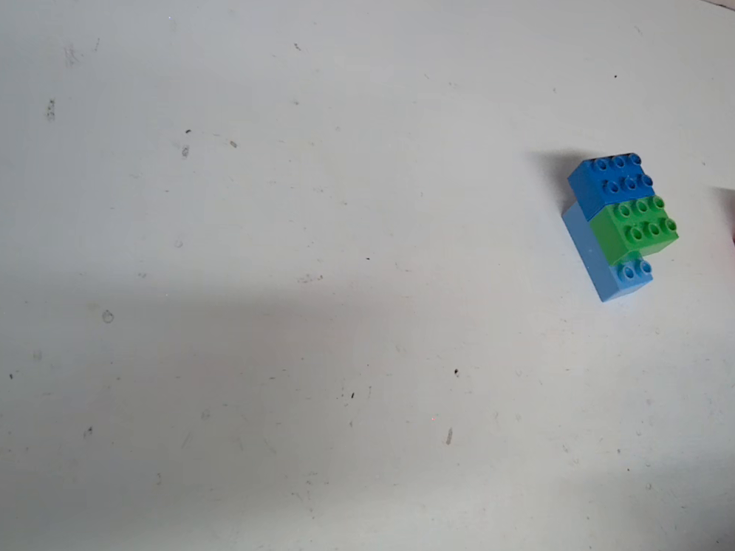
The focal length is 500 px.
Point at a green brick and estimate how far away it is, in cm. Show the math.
Position in the image: (635, 230)
Endpoints: (621, 202), (647, 254)
Size in the image = sqrt((647 - 621)^2 + (254 - 202)^2) = 58 px
Real size: about 3.5 cm
Depth = focal length * real size / size in the image = 500 * 3.5 / 58 = 30.2 cm
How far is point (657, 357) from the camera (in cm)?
32.9
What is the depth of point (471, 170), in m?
0.33
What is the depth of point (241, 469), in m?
0.22
